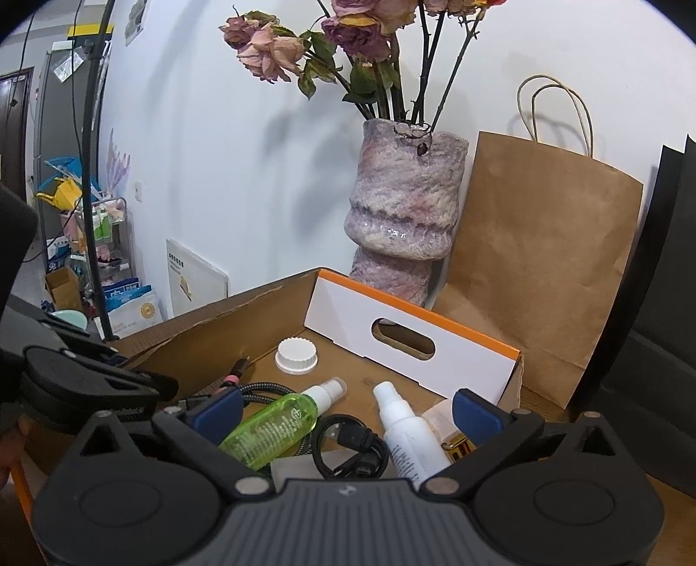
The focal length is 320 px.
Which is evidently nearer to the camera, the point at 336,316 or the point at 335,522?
the point at 335,522

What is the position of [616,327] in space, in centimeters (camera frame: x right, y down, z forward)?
(27.4, 1.4, 25.0)

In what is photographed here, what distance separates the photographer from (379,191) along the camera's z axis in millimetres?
321

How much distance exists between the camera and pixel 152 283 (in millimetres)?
1224

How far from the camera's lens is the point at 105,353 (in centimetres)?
17.0

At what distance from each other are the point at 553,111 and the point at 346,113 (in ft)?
1.038

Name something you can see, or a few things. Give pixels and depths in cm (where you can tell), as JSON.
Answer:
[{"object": "box", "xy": [269, 300], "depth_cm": 28.8}, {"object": "black cable", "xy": [350, 446]}]

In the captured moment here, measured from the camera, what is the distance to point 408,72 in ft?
1.182

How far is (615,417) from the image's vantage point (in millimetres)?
233

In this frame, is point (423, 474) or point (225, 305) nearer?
point (423, 474)

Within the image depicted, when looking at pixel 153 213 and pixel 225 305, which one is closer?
pixel 225 305

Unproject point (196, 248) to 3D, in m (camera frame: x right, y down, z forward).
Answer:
(-0.453, -0.195, 0.868)

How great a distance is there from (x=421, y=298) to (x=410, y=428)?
25.6 centimetres

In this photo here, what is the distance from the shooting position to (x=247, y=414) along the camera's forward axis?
0.789 ft

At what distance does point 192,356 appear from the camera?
22.6 centimetres

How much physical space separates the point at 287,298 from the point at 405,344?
0.133 meters

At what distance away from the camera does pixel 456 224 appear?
36.9 centimetres

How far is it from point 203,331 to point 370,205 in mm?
212
